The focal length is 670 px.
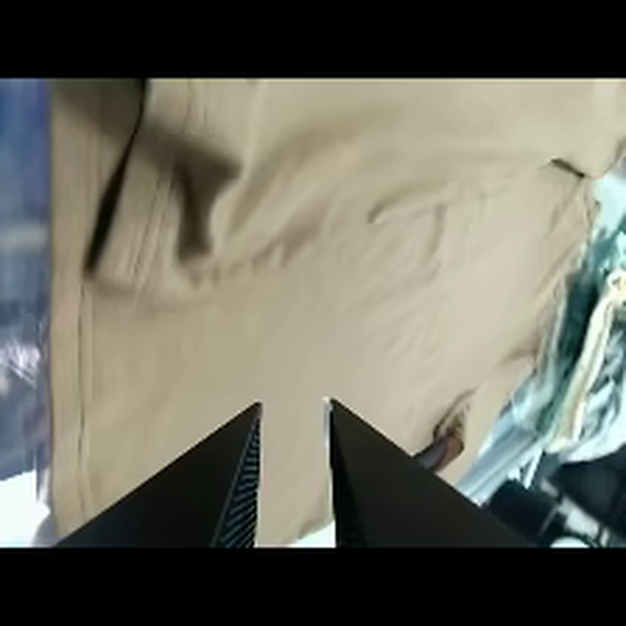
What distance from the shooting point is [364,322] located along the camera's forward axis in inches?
18.39

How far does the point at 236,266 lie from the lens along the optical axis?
1.117 ft

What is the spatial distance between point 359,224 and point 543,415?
0.733 meters

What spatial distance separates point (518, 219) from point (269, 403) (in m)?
0.330

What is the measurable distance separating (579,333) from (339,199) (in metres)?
0.692

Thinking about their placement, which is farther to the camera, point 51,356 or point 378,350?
point 378,350

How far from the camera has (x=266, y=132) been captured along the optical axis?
31.8cm

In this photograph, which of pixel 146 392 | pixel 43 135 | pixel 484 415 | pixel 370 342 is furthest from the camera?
pixel 484 415

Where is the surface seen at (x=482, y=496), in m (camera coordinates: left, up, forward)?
(-0.233, -0.211, 0.822)

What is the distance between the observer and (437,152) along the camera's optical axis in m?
0.452

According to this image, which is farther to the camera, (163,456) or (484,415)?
(484,415)

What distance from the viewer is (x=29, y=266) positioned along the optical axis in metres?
0.251

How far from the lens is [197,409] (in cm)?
36.1

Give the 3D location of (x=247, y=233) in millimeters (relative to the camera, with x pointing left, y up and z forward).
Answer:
(22, 46, 338)

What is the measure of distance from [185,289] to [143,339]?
3.1 cm

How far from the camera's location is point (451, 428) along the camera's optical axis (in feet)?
2.184

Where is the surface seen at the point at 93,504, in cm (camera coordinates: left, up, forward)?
(9.7, -8.8, 32.7)

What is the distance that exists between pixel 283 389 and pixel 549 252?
0.435m

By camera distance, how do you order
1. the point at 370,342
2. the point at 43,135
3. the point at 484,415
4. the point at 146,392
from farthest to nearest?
the point at 484,415
the point at 370,342
the point at 146,392
the point at 43,135

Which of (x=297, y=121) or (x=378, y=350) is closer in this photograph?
(x=297, y=121)

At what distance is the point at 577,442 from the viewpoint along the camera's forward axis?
40.81 inches

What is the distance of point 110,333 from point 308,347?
0.158 meters

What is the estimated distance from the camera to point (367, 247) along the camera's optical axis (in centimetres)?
43.0
